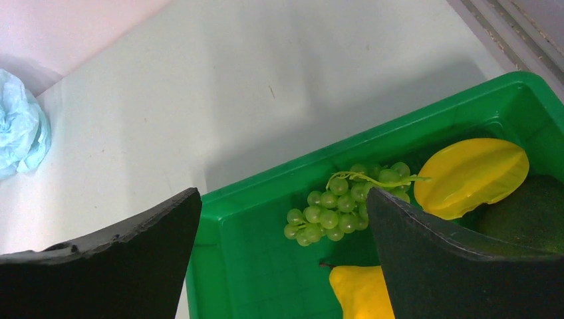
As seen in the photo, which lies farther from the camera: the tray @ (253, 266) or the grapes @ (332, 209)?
The tray
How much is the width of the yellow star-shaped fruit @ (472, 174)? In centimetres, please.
Approximately 5.6 cm
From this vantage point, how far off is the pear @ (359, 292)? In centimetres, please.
Approximately 23.9 cm
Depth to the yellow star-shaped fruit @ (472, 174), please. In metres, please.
Approximately 0.243 m
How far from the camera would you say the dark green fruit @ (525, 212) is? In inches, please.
Approximately 8.5 in
